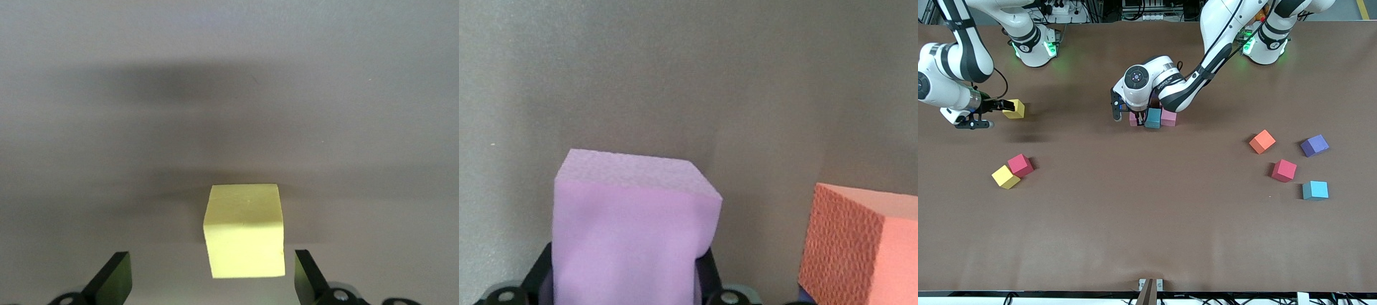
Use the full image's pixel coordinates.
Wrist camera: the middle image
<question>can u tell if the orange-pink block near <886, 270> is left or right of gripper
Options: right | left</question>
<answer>right</answer>
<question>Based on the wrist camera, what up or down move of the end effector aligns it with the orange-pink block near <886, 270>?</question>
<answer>5mm up</answer>
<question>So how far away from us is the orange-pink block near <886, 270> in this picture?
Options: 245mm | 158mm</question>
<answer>158mm</answer>
